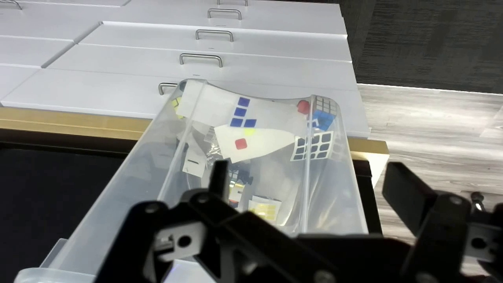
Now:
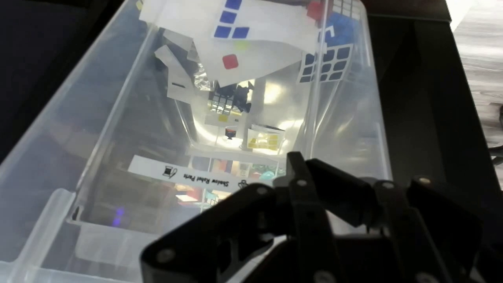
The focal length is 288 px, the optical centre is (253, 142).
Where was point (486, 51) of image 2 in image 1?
[445, 149]
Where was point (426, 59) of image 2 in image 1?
hidden
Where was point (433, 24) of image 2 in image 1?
[360, 178]
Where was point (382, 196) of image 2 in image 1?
on the gripper
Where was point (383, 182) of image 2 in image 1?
on the gripper
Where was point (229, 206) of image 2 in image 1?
on the gripper
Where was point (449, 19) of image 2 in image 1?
[370, 175]
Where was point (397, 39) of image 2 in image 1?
hidden
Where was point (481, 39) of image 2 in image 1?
[439, 140]
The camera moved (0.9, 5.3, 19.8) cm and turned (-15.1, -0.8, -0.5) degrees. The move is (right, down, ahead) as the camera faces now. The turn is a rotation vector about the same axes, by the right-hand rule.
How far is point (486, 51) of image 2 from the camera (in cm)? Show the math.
Match in image 1: (445, 149)
Lens distortion: small
Without the rotation = (445, 149) rotated by (15.1, 0.8, 0.5) degrees = (457, 73)
Parallax in x = 457 - 486 = -29 px
Pixels from centre = 457 - 253 = 204 px
Depth = (focal length × move right - pixels from centre × move ahead) / parallax = (288 × 0.9 - 204 × 19.8) / (-29) = (259.2 - 4039.2) / (-29) = -3780 / (-29) = 130.3 cm
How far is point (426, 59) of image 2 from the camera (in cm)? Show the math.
Match in image 1: hidden, so can't triangulate
Depth ≈ 26.9 cm
